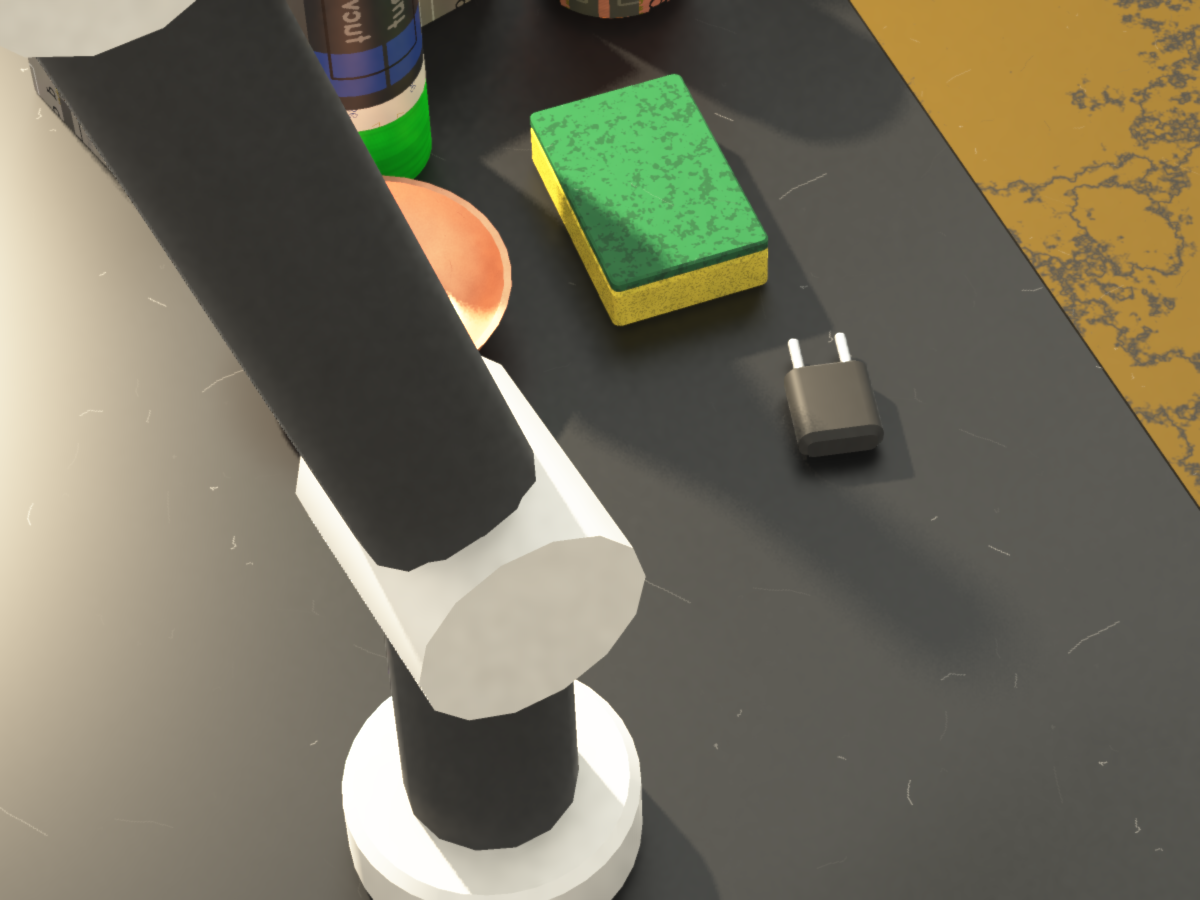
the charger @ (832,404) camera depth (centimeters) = 132
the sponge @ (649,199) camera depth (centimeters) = 137
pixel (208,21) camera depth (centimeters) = 82
